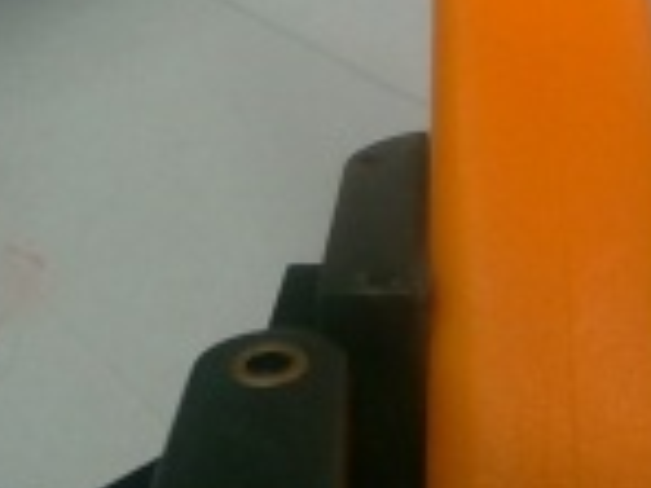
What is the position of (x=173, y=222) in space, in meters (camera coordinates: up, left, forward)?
(0.006, 0.036, 0.238)

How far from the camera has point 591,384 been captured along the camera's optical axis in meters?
0.075

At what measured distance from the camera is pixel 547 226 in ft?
0.269

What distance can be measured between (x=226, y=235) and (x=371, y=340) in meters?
0.153

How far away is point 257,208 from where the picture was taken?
23.0 cm

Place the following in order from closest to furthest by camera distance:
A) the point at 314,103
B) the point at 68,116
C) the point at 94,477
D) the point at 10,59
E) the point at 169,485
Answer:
the point at 169,485 → the point at 94,477 → the point at 314,103 → the point at 68,116 → the point at 10,59

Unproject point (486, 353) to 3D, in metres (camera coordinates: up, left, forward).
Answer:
(-0.009, -0.013, 0.078)

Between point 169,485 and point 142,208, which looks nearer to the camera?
point 169,485

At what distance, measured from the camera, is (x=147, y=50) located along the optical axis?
0.909 feet

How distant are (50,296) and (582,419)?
18.7 cm

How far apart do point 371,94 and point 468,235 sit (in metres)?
0.155

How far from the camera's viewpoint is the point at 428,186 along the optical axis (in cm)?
9.7

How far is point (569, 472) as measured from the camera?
73 mm

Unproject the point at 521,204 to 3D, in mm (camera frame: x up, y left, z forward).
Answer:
(4, -17, 83)

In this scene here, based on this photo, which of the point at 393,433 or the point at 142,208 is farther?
the point at 142,208

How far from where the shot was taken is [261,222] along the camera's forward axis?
22.7 centimetres

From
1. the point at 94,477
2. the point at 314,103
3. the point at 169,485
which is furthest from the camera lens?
the point at 314,103

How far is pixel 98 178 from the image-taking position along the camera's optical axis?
256 mm

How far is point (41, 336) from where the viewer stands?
0.773 feet

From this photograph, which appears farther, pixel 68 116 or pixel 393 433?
pixel 68 116

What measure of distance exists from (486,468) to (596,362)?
0.012m

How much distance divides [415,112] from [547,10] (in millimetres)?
134

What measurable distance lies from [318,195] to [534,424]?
0.500ft
